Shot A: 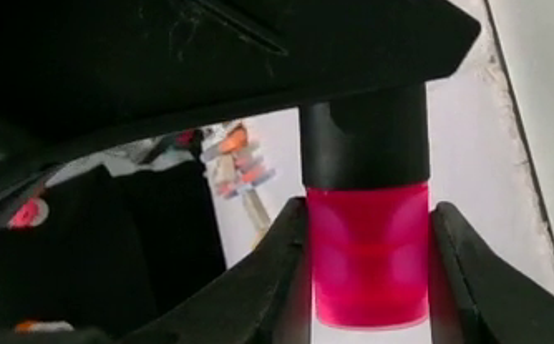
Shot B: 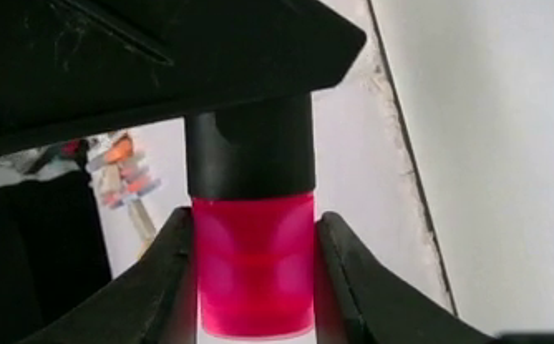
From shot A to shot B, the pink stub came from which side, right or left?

right

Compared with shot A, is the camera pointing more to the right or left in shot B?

right

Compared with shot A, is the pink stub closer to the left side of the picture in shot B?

yes

